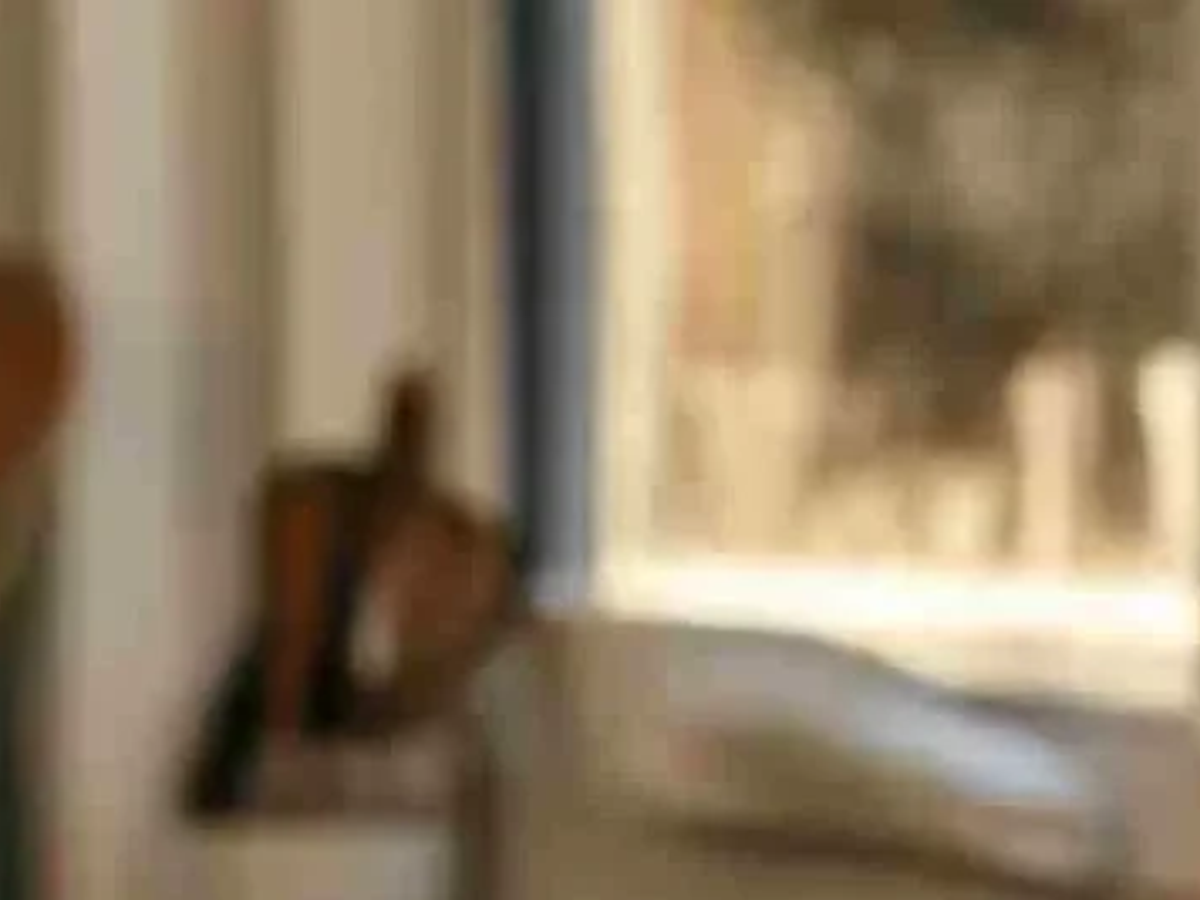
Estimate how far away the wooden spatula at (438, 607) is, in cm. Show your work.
Edges: (432, 492), (442, 714)
Physical size parallel to the image plane ~ 5.6 cm
Size in the image = sqrt((442 - 432)**2 + (714 - 492)**2) = 222 px
Focal length ~ 8100 px
Distance = focal length * physical size / size in the image = 8100 * 5.6 / 222 = 204.3 cm
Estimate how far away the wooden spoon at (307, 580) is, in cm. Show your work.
Edges: (310, 456), (283, 739)
Physical size parallel to the image plane ~ 7.2 cm
Size in the image = sqrt((310 - 283)**2 + (739 - 456)**2) = 284 px
Distance = focal length * physical size / size in the image = 8100 * 7.2 / 284 = 205.4 cm
